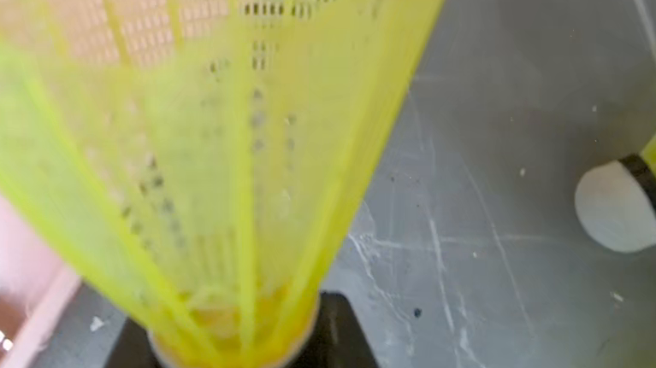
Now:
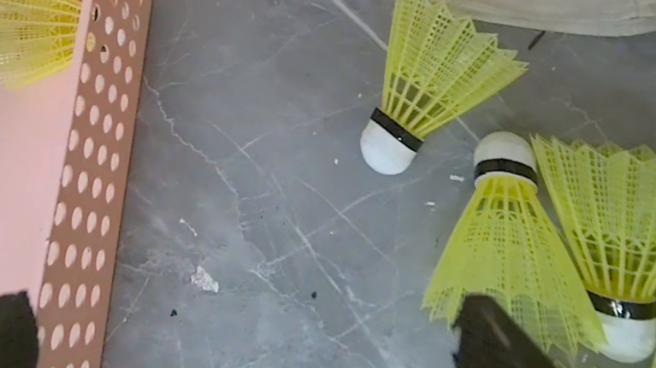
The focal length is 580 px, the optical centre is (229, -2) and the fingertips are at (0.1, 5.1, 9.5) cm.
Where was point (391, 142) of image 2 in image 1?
[639, 211]
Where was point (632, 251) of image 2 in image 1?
out of view
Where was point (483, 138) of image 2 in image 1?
out of view
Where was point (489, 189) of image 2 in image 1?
out of view
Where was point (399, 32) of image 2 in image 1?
out of view
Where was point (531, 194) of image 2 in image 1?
out of view
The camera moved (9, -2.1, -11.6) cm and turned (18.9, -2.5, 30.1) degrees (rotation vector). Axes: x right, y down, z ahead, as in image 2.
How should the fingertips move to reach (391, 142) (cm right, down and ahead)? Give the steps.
In image 1: (639, 211)
Lens distortion: small
Without the rotation = (639, 211) rotated by (-18.9, 2.5, -30.1) degrees = (846, 163)
Parallax in x = 846 - 391 = 455 px
Pixels from centre = 846 - 229 = 617 px
Depth = (focal length * move right - pixels from centre * move ahead) / parallax = (580 * 9 - 617 * (-11.6)) / 455 = (5220 - (-7157.2)) / 455 = 12377.2 / 455 = 27.2 cm
Right of the camera ≈ 7.6 cm
Down from the camera ≈ 6.3 cm
From the fingertips = (right, down, depth) - fingertips = (7.6, 6.3, 27.2) - (0.1, 5.1, 9.5) = (7.5, 1.2, 17.7) cm
Is that point where the fingertips would close? no
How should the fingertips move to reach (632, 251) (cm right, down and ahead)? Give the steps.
In image 1: out of view, so can't triangulate
Depth by eye ≈ 22.3 cm
Right of the camera ≈ 15.5 cm
Down from the camera ≈ 9.1 cm
From the fingertips = (right, down, depth) - fingertips = (15.5, 9.1, 22.3) - (0.1, 5.1, 9.5) = (15.4, 4.0, 12.8) cm
Is that point where the fingertips would close? no
